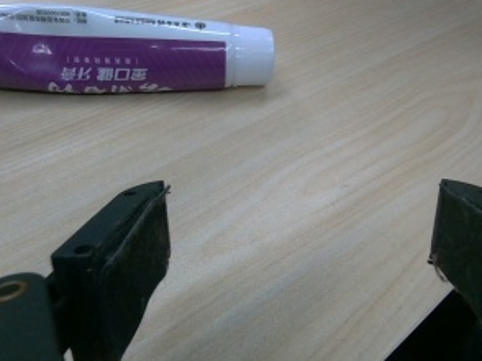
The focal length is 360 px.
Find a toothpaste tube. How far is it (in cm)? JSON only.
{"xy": [28, 46], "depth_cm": 15.0}
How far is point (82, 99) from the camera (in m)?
0.165
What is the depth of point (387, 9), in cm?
25.2
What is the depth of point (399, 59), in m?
0.218
